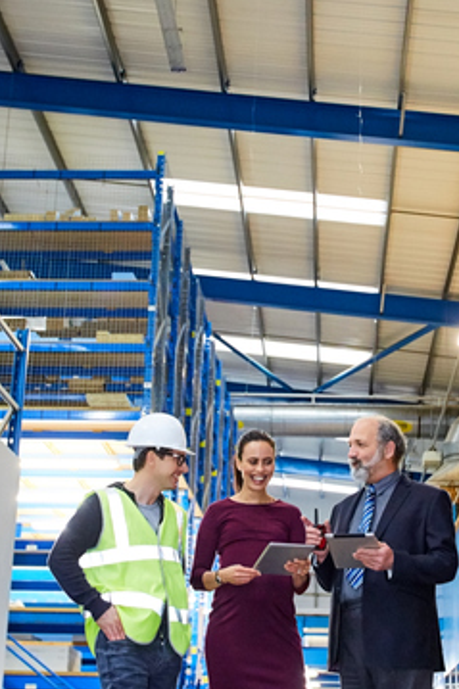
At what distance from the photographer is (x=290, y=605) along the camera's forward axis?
16.2 ft

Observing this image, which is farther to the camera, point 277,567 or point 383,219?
point 383,219

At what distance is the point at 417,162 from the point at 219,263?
6.03m

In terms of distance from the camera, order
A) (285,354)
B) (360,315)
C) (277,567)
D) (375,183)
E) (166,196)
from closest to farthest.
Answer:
1. (277,567)
2. (166,196)
3. (375,183)
4. (360,315)
5. (285,354)

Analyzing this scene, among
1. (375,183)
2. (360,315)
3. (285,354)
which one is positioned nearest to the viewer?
(375,183)

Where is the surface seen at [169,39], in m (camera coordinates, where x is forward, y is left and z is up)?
(13.82, 0.66, 3.38)

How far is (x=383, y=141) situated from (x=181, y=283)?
3.71m

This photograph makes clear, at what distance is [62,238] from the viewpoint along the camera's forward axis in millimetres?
12992

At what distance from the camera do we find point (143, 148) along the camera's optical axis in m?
18.7

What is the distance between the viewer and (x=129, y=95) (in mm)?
16498

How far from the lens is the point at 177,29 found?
539 inches

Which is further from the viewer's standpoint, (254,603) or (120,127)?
(120,127)

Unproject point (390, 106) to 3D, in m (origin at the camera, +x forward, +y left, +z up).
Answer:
(15.88, -2.07, 3.05)

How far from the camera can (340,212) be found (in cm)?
1916

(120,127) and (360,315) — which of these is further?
(360,315)

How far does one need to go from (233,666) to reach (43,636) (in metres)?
9.33

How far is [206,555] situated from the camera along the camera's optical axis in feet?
16.7

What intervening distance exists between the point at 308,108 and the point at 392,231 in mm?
3969

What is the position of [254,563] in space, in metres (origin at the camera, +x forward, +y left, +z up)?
(5.05, -0.10, -0.88)

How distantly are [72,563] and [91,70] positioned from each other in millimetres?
12797

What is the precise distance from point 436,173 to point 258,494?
42.2 ft

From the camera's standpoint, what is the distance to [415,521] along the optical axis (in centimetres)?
504

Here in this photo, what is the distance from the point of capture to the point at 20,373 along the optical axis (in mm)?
9646
